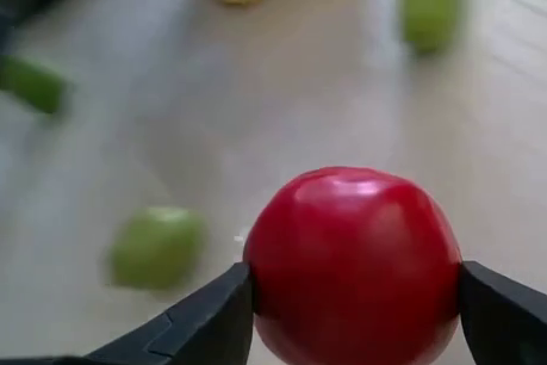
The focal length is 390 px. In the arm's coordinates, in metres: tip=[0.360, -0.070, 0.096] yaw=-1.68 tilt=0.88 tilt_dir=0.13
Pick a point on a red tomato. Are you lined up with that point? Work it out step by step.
Red tomato: pixel (353, 274)
Going straight down, the gripper lands at: (362, 279)
Gap right in the image: about 0.000 m
Gap up in the image: about -0.003 m
Image right, in the arm's axes = (cos(yaw), sin(yaw)) = (cos(-1.68), sin(-1.68)) = (-0.109, -0.994)
Image up, in the arm's axes = (-sin(yaw), cos(yaw)) = (0.994, -0.109)
Move = gap right * image right + gap up * image up = 0.000 * (-0.109, -0.994) + (-0.003) * (0.994, -0.109) = (-0.003, 0.000) m
Goal = tip + move = (0.360, -0.070) + (-0.003, 0.000) = (0.357, -0.070) m
Distance to move = sqrt((-0.003)^2 + 0.000^2) = 0.003 m
Lined up (within 0.02 m)? 0.003 < 0.02, so yes
